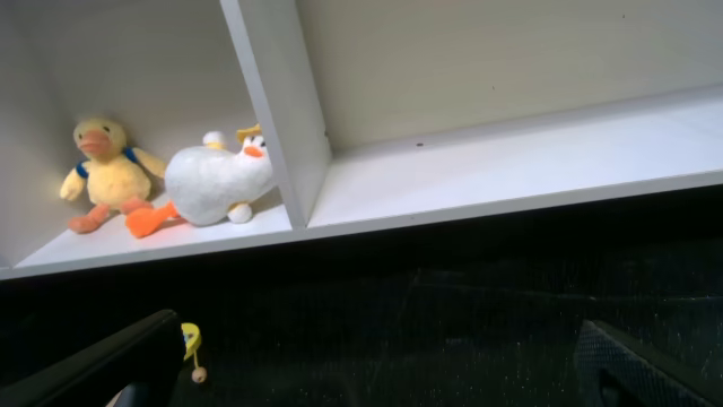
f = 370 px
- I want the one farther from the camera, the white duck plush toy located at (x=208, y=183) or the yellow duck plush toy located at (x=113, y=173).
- For the white duck plush toy located at (x=208, y=183) versus the yellow duck plush toy located at (x=113, y=173), the deeper object is the yellow duck plush toy.
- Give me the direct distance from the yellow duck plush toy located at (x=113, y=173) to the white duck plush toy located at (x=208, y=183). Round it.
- Measured point to point, the yellow duck plush toy located at (x=113, y=173) and the white duck plush toy located at (x=208, y=183) are 0.17 m apart.
